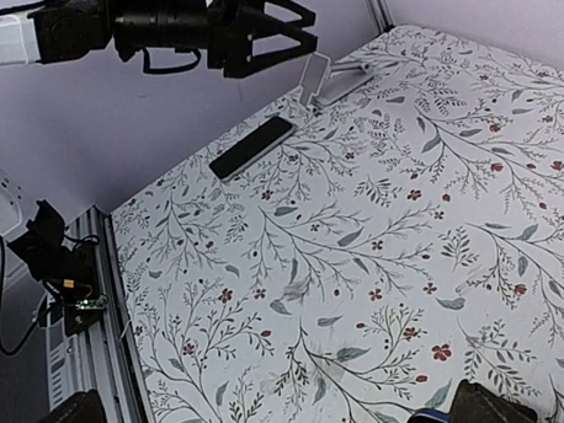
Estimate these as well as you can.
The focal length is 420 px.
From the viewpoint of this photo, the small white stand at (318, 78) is 66.0cm away.
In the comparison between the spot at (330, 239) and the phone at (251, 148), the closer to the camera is the spot at (330, 239).
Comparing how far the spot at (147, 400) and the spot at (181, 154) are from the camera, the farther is the spot at (181, 154).
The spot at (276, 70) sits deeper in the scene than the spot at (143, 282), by 26.0cm.
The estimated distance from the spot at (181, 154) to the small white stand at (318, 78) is 32.5cm.
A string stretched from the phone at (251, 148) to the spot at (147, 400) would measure 41.2cm.
